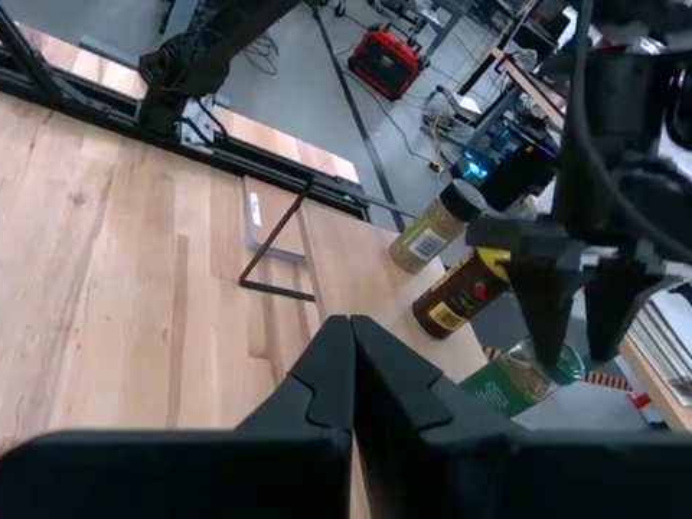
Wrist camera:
The spot at pixel (346,136) appears at a camera distance of 310.4 centimetres.
From the look of it, the spot at pixel (111,26) is 228.0 centimetres from the camera.
The direct distance between the spot at pixel (449,42) and the spot at pixel (154,426) works out to 521.3 centimetres.
Of the spot at pixel (199,237) and the spot at pixel (154,426), the camera is farther from the spot at pixel (199,237).
The spot at pixel (26,176) lies at roughly 49.4 centimetres from the camera.
The distance between the lens and the spot at pixel (290,188) is 77.7 centimetres.
